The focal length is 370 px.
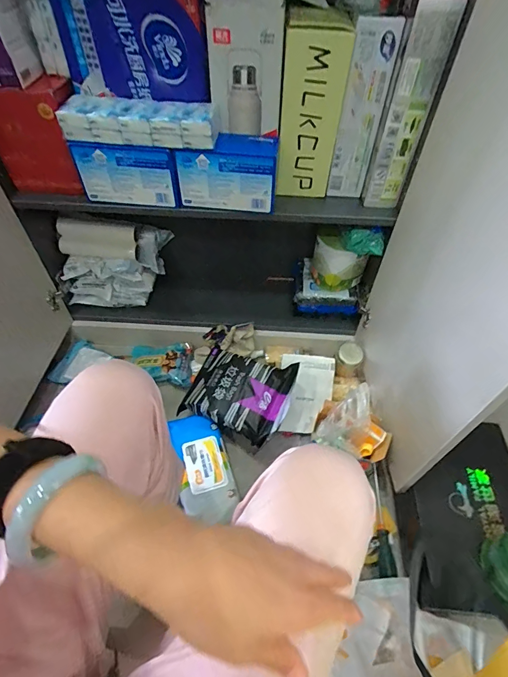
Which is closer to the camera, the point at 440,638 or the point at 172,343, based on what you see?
the point at 440,638

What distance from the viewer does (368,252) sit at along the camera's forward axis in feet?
2.693

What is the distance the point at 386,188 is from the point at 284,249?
366mm

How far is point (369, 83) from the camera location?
2.037 ft

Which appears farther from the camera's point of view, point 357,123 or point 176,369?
point 176,369

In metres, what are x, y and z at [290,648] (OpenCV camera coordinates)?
(0.022, 0.185, 0.218)

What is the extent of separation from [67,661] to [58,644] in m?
0.021

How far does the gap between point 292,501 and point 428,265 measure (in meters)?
0.577

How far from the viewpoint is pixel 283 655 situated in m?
0.218

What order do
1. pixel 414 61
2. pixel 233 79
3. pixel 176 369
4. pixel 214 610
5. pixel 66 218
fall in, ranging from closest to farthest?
pixel 214 610 < pixel 414 61 < pixel 233 79 < pixel 66 218 < pixel 176 369

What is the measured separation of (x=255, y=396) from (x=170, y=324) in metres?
0.342

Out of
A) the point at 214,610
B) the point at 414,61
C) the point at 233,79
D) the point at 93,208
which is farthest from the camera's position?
the point at 93,208

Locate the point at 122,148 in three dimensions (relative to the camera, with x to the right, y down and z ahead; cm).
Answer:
(-22.2, -32.1, 61.9)

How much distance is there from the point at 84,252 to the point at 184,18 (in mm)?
533

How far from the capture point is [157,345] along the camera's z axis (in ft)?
3.339

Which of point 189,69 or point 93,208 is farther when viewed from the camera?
point 93,208

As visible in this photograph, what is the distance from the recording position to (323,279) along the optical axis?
93.8 centimetres

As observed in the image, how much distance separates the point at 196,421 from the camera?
2.682 ft

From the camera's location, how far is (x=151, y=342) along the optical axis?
1.015 meters

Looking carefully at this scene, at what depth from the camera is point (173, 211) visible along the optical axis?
2.287 ft

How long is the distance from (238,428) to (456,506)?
0.430m

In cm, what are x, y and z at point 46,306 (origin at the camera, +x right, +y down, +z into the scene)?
(-48.7, -7.5, 85.9)

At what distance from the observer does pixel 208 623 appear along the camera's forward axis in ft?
0.625
